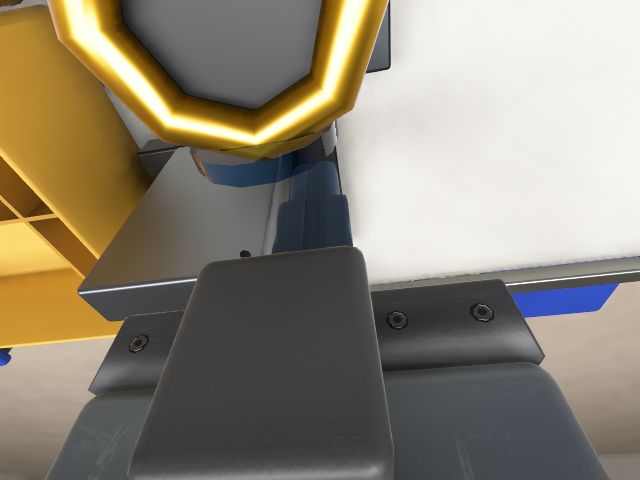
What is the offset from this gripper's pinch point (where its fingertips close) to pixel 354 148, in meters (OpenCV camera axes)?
(0.035, -0.065, 0.154)

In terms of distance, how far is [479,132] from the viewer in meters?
0.300

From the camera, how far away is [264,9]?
80 mm

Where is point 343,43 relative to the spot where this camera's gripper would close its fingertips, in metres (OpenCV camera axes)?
(0.006, -0.020, -0.082)

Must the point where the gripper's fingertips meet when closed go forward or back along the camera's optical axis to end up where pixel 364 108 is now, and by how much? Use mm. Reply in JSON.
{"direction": "forward", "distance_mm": 128}

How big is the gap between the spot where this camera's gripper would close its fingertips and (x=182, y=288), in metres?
0.085

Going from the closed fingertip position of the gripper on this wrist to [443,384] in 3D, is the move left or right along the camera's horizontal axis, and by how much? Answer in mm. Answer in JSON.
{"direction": "right", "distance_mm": 23}

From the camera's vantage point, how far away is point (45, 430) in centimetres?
328.7

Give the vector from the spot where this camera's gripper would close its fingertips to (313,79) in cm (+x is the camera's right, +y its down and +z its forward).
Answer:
(-0.1, -1.6, -7.3)

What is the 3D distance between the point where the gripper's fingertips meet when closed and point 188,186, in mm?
112

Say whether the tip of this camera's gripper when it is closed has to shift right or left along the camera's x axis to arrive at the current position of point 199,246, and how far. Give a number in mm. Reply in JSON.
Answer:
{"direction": "left", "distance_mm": 64}

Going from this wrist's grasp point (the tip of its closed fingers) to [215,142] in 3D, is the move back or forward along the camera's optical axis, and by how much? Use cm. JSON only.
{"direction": "back", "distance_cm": 6.5}

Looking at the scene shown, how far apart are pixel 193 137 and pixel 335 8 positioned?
1.97 inches

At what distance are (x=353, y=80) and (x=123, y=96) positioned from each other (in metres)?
0.061

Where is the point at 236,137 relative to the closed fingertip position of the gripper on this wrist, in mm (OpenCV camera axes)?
(-23, -3, -66)

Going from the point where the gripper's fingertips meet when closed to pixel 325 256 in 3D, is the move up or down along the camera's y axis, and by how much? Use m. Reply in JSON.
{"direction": "down", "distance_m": 0.029}

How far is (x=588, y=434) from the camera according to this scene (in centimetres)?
352.5

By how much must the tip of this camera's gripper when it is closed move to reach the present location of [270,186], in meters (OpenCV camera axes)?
(-0.031, -0.008, 0.046)

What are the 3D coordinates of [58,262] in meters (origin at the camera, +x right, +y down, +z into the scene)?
(-0.344, 0.030, 0.410)
